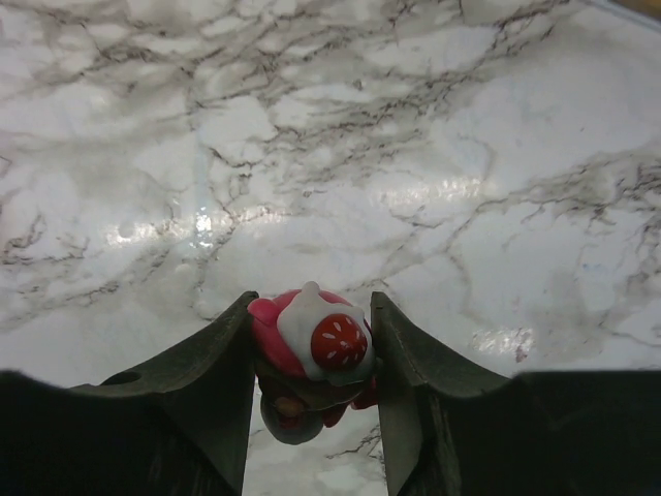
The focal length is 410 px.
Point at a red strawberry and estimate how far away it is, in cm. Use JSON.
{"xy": [338, 346], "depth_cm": 11.3}
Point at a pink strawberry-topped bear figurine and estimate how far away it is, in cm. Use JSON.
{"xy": [315, 364], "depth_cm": 11.5}
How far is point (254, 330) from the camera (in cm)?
12.7
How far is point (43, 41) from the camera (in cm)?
23.5
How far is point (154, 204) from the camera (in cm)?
23.5
